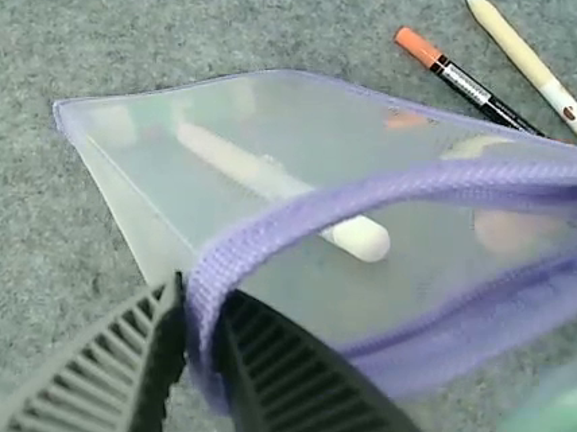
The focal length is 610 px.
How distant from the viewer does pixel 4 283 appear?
0.888 feet

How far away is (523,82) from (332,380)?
0.302 meters

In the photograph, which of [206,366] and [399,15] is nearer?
[206,366]

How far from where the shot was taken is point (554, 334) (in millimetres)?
324

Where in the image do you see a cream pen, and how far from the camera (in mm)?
[534, 72], 348 mm

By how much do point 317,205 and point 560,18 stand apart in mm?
310

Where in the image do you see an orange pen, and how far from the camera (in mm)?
[465, 80], 339 mm

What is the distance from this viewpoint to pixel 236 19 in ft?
1.074

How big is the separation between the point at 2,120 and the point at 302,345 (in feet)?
0.786

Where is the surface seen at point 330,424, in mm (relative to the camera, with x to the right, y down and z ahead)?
(6, 30, 89)

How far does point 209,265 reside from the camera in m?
0.120

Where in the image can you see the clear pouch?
(345, 207)

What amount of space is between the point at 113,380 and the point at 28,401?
0.042ft

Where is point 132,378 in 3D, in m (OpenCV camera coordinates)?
(-0.025, 0.026, 0.097)

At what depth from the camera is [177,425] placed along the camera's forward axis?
0.898 ft

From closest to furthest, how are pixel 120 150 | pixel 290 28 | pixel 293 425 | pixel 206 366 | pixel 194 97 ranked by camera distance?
pixel 293 425 < pixel 206 366 < pixel 120 150 < pixel 194 97 < pixel 290 28

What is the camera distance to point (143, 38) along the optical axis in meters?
0.314

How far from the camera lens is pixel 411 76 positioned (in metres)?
0.341

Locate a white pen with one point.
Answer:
[278,186]

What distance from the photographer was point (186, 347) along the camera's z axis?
12.5 centimetres

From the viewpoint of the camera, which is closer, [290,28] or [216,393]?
[216,393]
